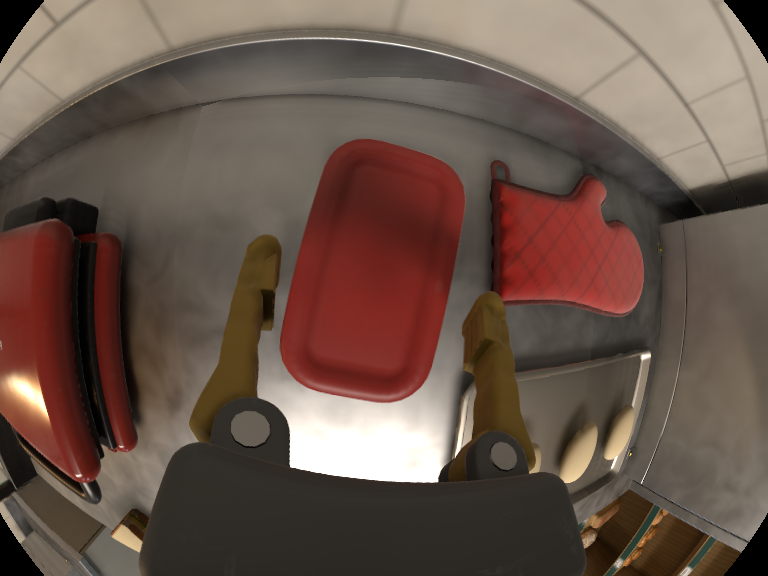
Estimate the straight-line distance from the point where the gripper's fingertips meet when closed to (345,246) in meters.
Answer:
0.041

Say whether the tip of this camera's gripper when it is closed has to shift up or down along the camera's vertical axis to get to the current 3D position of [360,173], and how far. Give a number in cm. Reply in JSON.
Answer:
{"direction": "up", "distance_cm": 7.3}

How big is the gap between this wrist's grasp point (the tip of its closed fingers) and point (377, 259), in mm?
33

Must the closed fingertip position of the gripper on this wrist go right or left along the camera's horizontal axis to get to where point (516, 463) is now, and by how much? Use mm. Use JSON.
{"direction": "right", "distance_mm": 38}

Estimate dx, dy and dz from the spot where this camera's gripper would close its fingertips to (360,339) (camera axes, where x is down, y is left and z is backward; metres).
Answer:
(0.033, 0.012, -0.026)

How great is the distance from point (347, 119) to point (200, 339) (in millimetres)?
250

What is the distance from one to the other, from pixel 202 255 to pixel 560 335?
0.383 metres

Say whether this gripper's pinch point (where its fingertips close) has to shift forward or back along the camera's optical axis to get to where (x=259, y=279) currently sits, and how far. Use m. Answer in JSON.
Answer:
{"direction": "back", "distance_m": 0.041}

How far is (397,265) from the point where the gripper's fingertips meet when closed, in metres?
0.035

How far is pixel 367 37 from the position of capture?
14.8 cm

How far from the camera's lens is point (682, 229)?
10.09 inches

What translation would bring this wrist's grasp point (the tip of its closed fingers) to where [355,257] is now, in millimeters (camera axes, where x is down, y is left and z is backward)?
(-18, 15, -26)

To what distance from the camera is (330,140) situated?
0.222 m

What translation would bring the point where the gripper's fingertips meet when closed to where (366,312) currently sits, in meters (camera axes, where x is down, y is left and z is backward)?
(0.016, 0.008, -0.027)

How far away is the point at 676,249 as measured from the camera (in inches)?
10.79

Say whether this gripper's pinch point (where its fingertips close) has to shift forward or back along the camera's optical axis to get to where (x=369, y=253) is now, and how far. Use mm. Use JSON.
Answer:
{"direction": "forward", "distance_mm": 28}

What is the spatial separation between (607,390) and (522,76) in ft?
1.366

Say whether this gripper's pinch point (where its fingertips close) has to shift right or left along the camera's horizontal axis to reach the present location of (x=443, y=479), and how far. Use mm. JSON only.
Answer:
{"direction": "right", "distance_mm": 21}

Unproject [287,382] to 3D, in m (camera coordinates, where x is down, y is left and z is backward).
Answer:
(0.083, 0.085, -0.215)

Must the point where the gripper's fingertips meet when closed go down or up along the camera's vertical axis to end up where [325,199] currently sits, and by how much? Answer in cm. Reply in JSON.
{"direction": "up", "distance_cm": 5.3}
